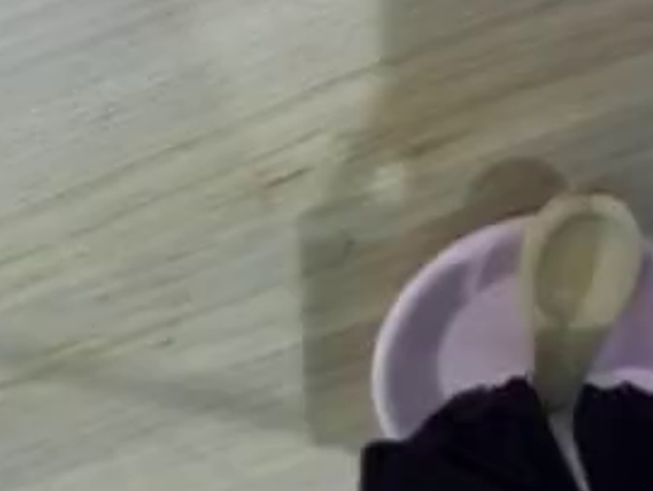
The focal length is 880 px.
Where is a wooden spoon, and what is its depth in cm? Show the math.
Pixel: (579, 281)
Endpoints: (521, 293), (621, 310)
Apparent size = √((621 − 521)² + (310 − 293)²) = 101 px
Actual size ≈ 2.2 cm
Depth = focal length × actual size ÷ apparent size = 880 × 2.2 ÷ 101 = 19.2 cm
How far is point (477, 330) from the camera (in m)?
0.211
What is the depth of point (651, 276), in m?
0.201
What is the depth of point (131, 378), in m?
0.214
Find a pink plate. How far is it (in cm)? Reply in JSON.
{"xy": [438, 332], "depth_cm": 20.9}
